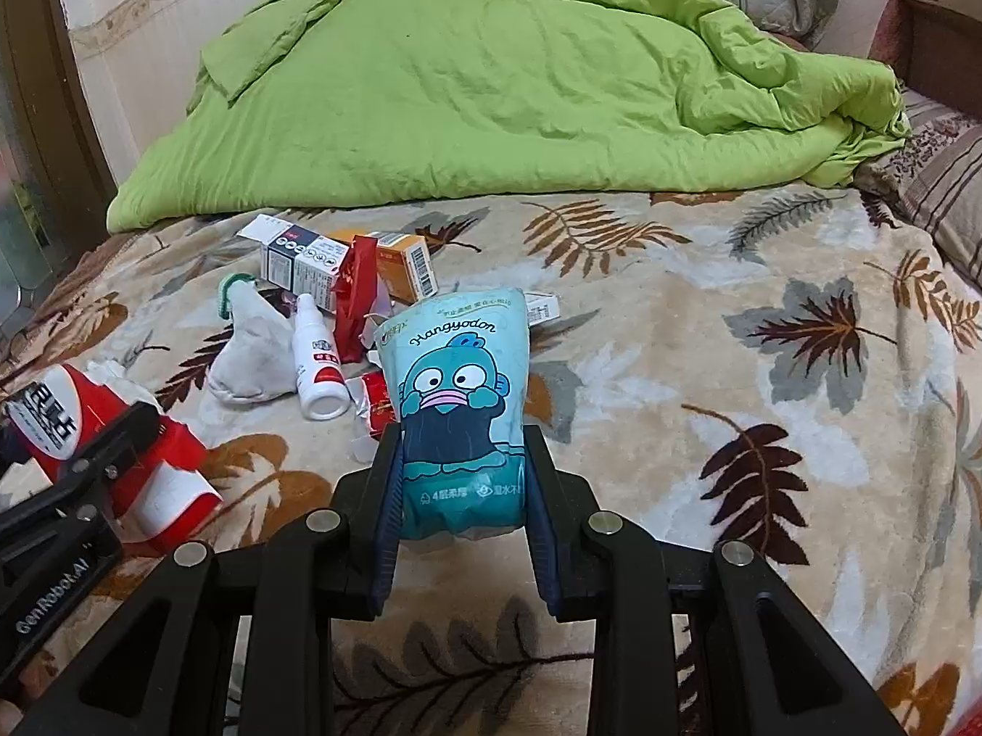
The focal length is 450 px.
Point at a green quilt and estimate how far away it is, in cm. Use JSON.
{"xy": [540, 54], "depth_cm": 50.8}
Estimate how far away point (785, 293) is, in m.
0.28
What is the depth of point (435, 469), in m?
0.10
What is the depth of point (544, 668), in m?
0.13
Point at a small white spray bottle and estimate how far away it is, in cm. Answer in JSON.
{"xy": [323, 394], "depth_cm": 24.2}
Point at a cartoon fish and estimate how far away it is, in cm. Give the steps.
Location: (452, 391)
Edges: (400, 399), (506, 396)
Apparent size = √((506 - 400)² + (399 - 396)²) = 106 px
Actual size ≈ 2.7 cm
Distance = focal length · actual size / apparent size = 450 · 2.7 / 106 = 11.5 cm
